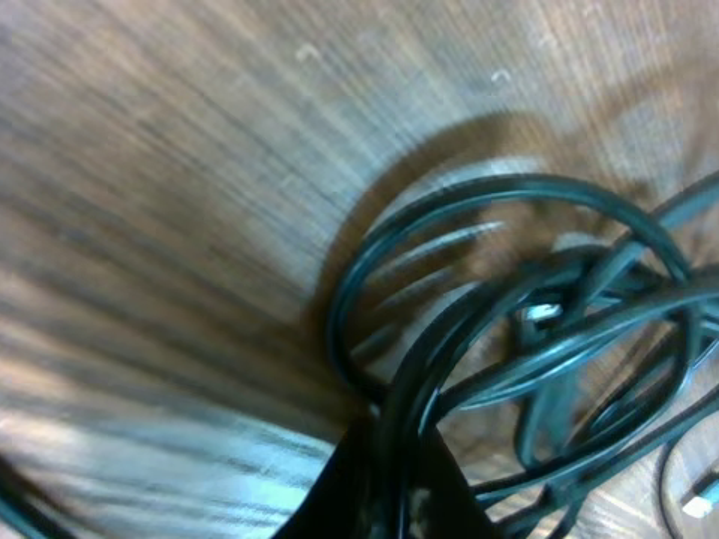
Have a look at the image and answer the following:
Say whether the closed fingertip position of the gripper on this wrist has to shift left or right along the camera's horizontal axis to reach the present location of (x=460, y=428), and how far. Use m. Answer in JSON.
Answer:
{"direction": "right", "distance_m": 0.018}

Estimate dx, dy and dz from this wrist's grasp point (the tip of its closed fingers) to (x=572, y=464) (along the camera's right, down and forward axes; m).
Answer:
(0.057, 0.024, 0.045)

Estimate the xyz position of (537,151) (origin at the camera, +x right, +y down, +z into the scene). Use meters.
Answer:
(0.030, -0.020, 0.081)

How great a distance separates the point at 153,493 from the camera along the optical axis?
0.09m

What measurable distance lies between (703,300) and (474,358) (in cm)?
5.5

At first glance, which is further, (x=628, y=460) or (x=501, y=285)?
(x=628, y=460)

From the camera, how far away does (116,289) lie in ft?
0.21

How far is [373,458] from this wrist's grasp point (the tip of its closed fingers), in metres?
0.01

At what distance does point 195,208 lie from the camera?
6.2 cm

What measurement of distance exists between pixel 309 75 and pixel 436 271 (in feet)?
0.13

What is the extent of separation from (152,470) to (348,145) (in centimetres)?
6.2

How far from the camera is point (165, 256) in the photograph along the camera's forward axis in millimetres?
64

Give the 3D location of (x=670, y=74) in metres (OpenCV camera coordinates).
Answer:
(0.057, -0.036, 0.084)

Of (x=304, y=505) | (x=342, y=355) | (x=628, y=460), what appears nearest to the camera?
(x=304, y=505)

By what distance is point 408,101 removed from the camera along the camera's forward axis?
66mm

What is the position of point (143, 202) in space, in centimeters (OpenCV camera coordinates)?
(-2.6, -0.8, 5.9)

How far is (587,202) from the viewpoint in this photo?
0.08 m

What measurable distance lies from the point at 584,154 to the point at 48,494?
0.10 meters

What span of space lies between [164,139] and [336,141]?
21 millimetres

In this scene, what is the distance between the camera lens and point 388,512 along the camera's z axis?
0.267 ft

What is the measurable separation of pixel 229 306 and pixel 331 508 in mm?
31

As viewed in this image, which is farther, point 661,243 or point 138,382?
point 661,243

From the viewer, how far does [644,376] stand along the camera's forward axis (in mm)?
145

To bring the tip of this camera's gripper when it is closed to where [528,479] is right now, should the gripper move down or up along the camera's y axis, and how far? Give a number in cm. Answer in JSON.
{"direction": "down", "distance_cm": 2.7}

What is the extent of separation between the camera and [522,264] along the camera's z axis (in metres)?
0.09

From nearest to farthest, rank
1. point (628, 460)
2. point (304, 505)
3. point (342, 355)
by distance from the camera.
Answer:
point (304, 505) → point (342, 355) → point (628, 460)
